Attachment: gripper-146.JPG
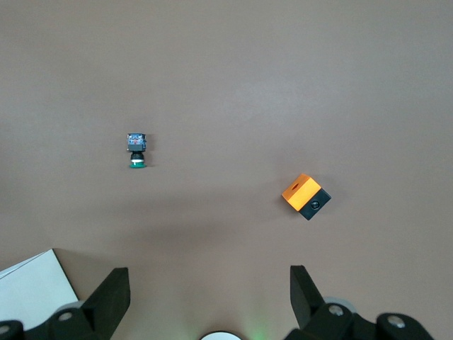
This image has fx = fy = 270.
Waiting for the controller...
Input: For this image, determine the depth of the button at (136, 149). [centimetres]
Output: about 62.3cm
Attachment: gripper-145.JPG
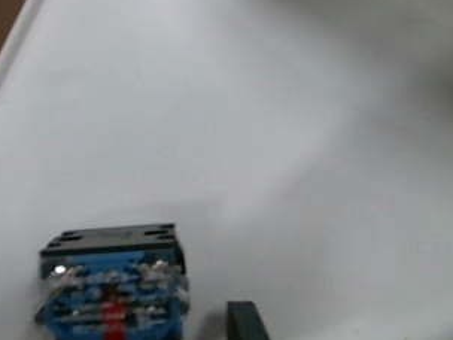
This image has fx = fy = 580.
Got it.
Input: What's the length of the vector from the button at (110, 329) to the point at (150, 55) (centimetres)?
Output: about 7.7cm
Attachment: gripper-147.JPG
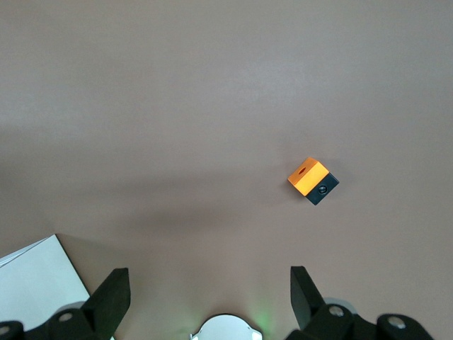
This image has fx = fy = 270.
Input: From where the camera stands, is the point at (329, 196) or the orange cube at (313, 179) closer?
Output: the orange cube at (313, 179)
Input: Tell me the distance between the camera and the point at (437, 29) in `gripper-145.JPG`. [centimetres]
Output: about 17.7cm
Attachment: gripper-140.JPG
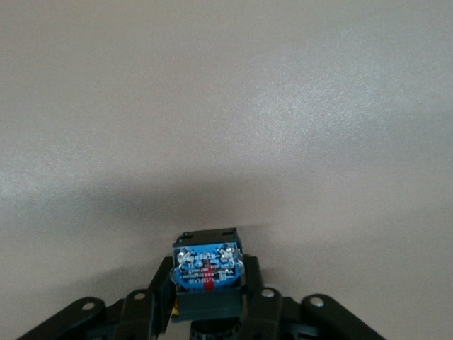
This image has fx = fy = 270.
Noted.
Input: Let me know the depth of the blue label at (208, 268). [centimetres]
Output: about 13.3cm
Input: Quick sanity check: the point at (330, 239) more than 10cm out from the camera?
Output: yes
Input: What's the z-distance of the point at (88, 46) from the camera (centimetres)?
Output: about 15.8cm
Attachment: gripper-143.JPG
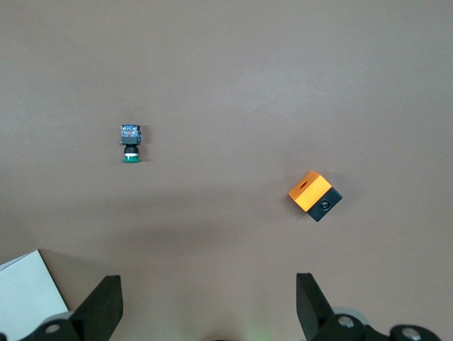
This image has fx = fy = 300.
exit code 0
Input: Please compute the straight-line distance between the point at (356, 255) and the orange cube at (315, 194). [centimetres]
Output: about 21.4cm
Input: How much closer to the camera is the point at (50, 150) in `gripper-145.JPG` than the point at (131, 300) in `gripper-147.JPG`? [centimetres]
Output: 54.3cm
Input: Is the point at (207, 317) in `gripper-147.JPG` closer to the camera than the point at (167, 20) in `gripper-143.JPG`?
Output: no
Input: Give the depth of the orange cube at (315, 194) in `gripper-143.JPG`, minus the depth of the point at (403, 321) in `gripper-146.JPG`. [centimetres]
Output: 47.9cm
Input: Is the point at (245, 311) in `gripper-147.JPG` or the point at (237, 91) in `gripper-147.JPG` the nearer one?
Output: the point at (237, 91) in `gripper-147.JPG`
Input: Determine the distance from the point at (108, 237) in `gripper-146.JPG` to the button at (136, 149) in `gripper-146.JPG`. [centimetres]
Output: about 23.9cm
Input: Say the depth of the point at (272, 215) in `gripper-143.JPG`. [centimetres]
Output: about 66.0cm
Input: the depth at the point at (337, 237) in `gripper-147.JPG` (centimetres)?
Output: about 66.7cm
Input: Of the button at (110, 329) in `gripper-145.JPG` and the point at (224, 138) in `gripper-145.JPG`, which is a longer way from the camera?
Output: the point at (224, 138) in `gripper-145.JPG`
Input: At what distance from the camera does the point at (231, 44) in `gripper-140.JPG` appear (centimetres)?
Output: about 15.6cm
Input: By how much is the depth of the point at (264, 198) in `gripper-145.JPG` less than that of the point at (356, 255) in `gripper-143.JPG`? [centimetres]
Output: 49.0cm
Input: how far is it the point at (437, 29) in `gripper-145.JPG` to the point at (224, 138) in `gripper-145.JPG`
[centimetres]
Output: about 7.0cm
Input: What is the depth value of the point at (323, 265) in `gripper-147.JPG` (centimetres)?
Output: about 68.2cm
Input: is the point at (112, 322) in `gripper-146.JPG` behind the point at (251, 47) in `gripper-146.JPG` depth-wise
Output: no
